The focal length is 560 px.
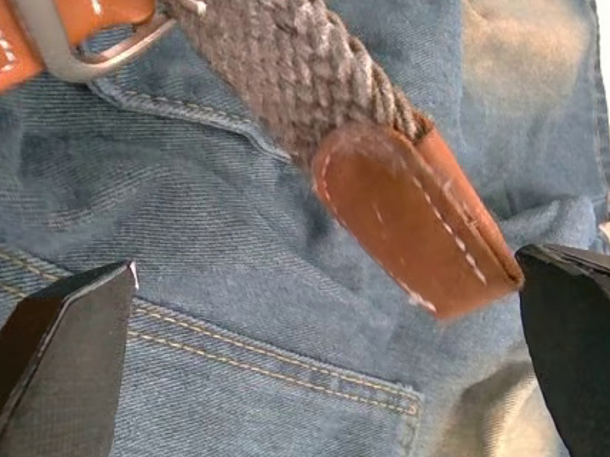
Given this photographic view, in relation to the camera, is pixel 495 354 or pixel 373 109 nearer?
pixel 373 109

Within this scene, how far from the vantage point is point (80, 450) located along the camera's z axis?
2.93 inches

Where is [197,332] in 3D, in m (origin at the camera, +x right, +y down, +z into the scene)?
(-0.032, 0.031, 0.168)

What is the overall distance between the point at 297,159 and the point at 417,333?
145 millimetres

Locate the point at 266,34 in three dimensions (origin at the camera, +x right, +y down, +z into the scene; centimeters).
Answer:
(-0.7, -3.2, 9.5)

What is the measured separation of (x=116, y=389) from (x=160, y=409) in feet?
0.241

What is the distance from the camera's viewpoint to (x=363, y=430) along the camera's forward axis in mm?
218

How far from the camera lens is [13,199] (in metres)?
0.129

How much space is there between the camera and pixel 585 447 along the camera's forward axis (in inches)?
3.09

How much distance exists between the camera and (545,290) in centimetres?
9.0

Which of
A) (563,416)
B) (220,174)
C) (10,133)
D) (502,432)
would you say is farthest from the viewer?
(502,432)

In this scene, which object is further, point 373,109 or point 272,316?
point 272,316

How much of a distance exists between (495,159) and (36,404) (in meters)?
0.246

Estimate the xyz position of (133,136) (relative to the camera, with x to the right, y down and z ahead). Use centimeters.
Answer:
(-4.5, -2.4, 14.8)

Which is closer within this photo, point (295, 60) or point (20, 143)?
point (295, 60)

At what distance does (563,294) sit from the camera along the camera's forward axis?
8.4cm

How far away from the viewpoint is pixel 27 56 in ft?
0.280

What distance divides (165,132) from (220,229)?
0.032 meters

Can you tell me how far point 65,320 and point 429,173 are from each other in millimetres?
59

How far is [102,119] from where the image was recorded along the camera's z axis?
14.3 centimetres

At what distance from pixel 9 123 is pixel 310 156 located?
7.2 cm

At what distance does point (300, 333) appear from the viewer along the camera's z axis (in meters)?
0.195

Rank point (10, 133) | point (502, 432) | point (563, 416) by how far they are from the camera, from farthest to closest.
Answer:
point (502, 432), point (10, 133), point (563, 416)
